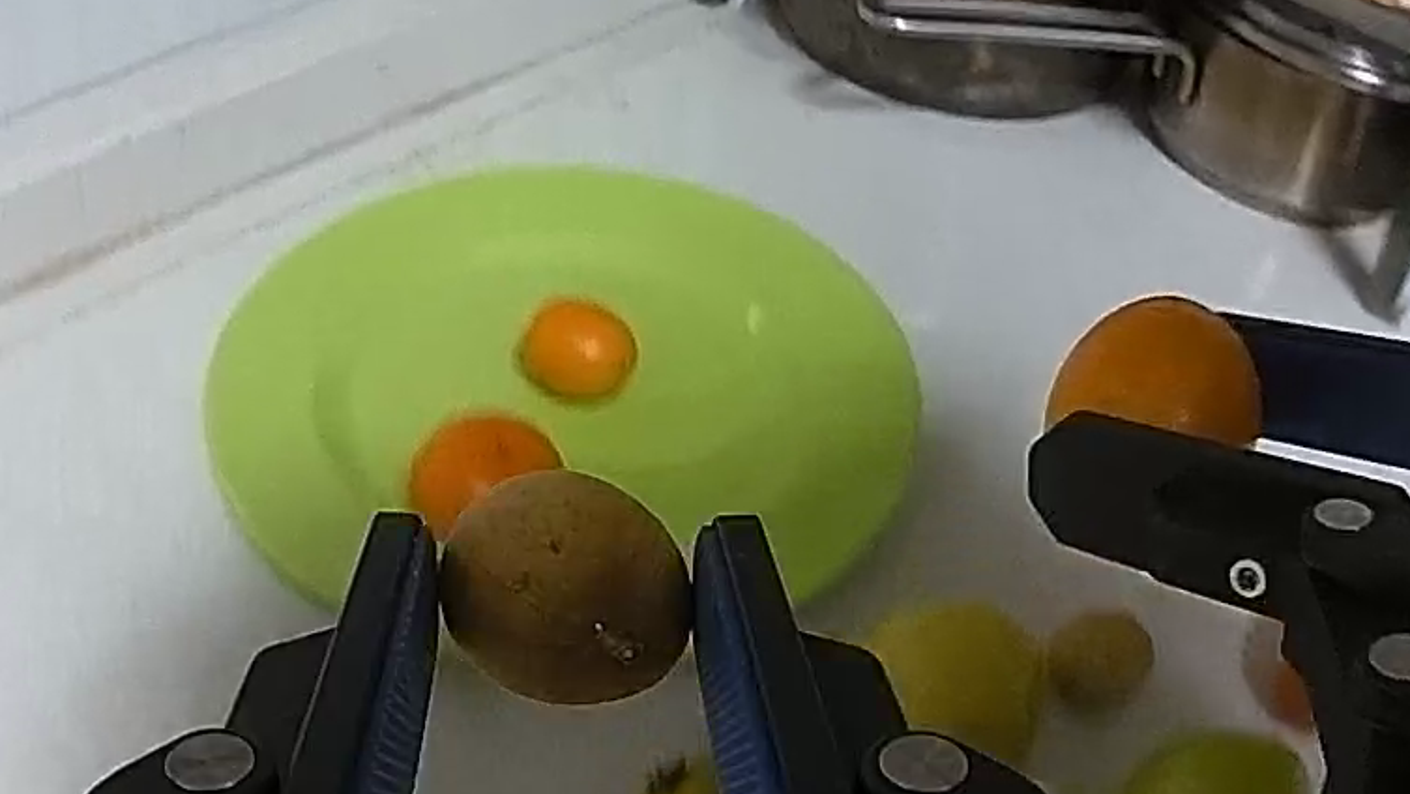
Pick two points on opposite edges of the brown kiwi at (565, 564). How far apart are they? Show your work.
Real span ~ 2.5 cm
Edge pixels: (565, 470), (565, 705)
Span in pixels = 705 - 470 = 235 px
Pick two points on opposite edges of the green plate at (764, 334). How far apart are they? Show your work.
Real span ~ 22.7 cm
Edge pixels: (202, 390), (919, 376)
Span in pixels = sqrt((919 - 202)**2 + (390 - 376)**2) = 717 px
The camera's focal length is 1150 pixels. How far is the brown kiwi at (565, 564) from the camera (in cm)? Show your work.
Distance = focal length * real span / span in pixels = 1150 * 2.5 / 235 = 12.2 cm
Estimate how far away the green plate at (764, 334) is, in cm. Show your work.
Distance = focal length * real span / span in pixels = 1150 * 22.7 / 717 = 36.4 cm
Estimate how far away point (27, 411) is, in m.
0.362
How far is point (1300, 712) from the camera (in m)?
0.255
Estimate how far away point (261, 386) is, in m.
0.351
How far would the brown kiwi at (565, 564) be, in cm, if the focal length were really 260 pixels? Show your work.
Distance = focal length * real span / span in pixels = 260 * 2.5 / 235 = 2.8 cm
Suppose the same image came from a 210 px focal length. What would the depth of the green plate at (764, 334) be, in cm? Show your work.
Distance = focal length * real span / span in pixels = 210 * 22.7 / 717 = 6.6 cm
